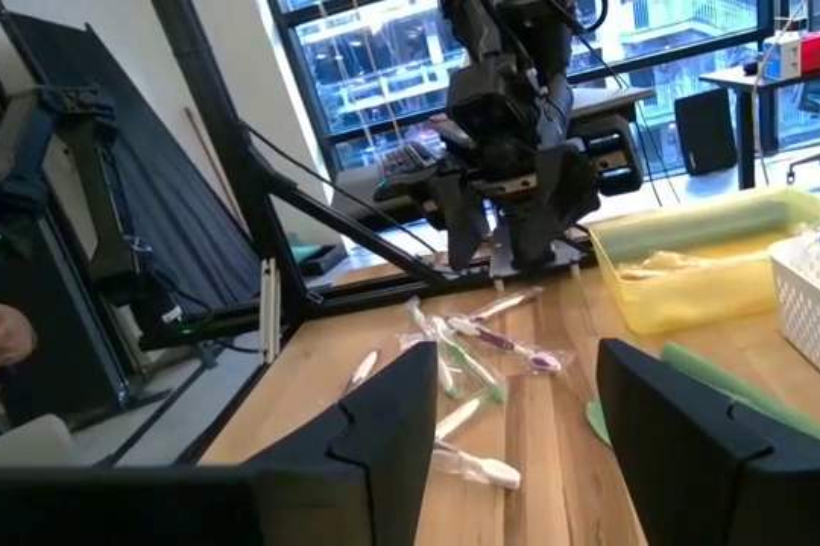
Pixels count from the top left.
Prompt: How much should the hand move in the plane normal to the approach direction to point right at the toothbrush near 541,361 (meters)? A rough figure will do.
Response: 0.05 meters to the right, 0.20 meters down

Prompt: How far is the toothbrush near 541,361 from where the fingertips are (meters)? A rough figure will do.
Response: about 0.39 meters

